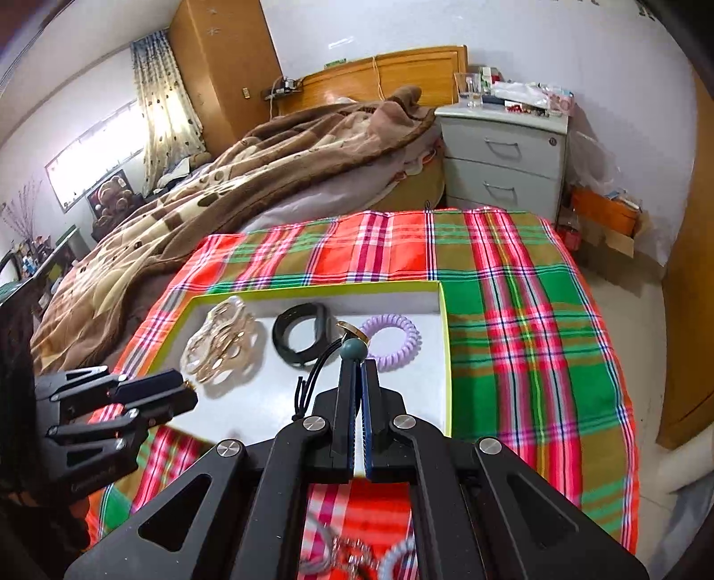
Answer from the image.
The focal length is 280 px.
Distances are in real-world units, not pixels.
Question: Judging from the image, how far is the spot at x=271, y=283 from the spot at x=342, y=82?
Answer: 59.7 inches

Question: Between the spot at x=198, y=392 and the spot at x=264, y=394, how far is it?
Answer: 3.1 inches

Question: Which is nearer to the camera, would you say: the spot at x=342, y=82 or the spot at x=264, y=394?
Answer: the spot at x=264, y=394

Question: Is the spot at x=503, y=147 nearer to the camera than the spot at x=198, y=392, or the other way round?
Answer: the spot at x=198, y=392

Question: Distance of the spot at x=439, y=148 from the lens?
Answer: 31.6 inches

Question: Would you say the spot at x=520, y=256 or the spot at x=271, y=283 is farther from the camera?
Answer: the spot at x=271, y=283

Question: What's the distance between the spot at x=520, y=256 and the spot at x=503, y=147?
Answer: 22.7 inches

